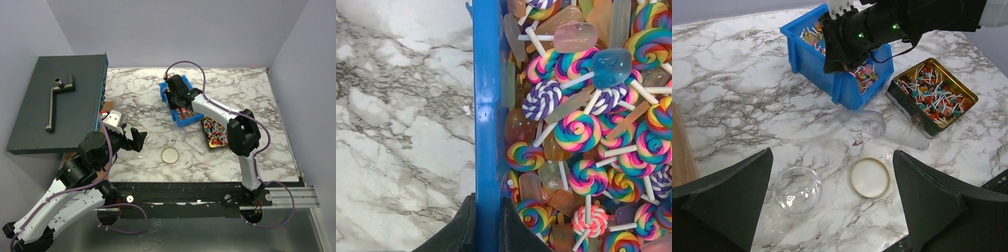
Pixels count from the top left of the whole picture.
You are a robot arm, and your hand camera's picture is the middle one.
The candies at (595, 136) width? Around 0.026 m across.
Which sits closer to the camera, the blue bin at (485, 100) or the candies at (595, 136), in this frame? I'd say the blue bin.
